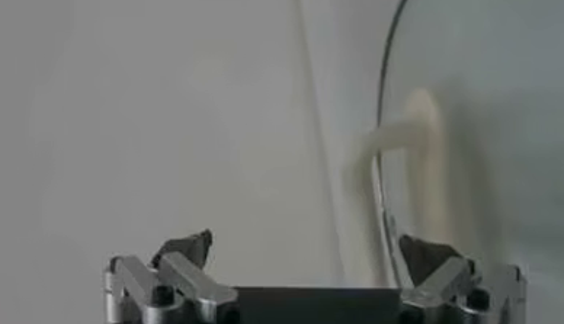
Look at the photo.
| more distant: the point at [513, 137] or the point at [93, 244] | The point at [93, 244] |
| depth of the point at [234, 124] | 23.3 inches |
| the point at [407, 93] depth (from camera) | 13.1 inches |
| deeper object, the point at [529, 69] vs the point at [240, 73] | The point at [240, 73] |
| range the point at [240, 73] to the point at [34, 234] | 11.9 inches |
